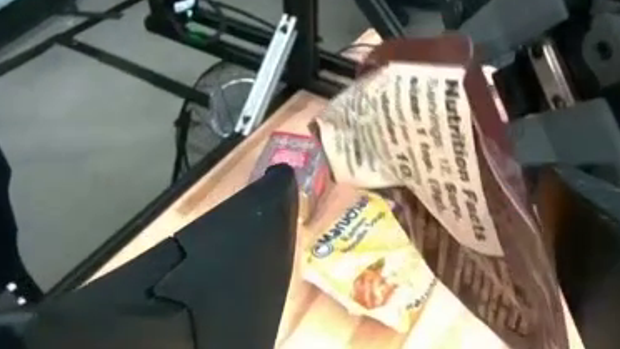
The thin brown food packet at pixel column 450, row 149, the yellow food packet at pixel column 365, row 264: which is nearer to the fingertips? Use a full sentence.
Of the thin brown food packet at pixel column 450, row 149 and the yellow food packet at pixel column 365, row 264, the one with less distance to the fingertips is the thin brown food packet.
